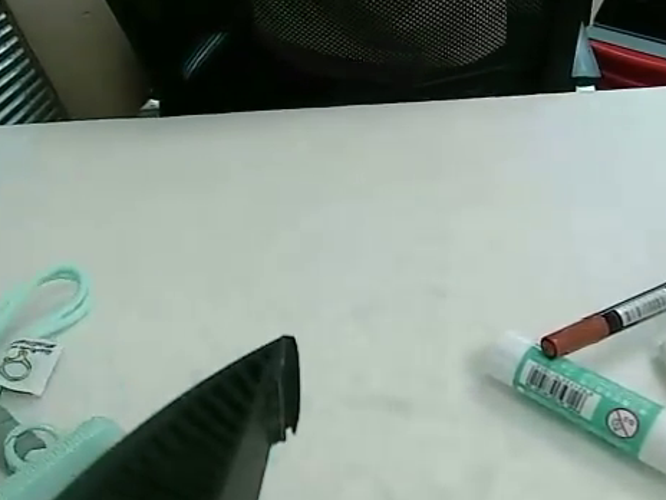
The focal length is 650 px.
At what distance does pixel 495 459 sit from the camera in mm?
231

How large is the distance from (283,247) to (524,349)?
0.131 metres

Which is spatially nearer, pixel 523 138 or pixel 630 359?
pixel 630 359

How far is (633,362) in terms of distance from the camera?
256mm

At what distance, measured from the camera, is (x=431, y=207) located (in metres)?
0.337

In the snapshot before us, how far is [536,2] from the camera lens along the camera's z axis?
546mm

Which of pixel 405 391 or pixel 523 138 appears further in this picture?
pixel 523 138

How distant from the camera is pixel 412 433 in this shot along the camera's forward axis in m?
0.241

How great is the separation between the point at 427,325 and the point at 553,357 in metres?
0.055

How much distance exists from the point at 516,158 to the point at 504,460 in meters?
0.185

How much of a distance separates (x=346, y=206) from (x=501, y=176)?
8.6 centimetres

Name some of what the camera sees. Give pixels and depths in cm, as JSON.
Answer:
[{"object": "glue stick", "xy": [603, 404], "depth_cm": 22.8}]

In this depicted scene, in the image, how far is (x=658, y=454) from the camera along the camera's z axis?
8.60 inches

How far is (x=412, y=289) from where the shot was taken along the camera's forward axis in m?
0.294

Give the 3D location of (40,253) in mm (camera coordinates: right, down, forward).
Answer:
(-160, 2, 355)

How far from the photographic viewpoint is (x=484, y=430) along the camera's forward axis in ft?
0.785

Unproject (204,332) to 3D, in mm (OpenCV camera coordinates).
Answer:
(-58, 37, 292)
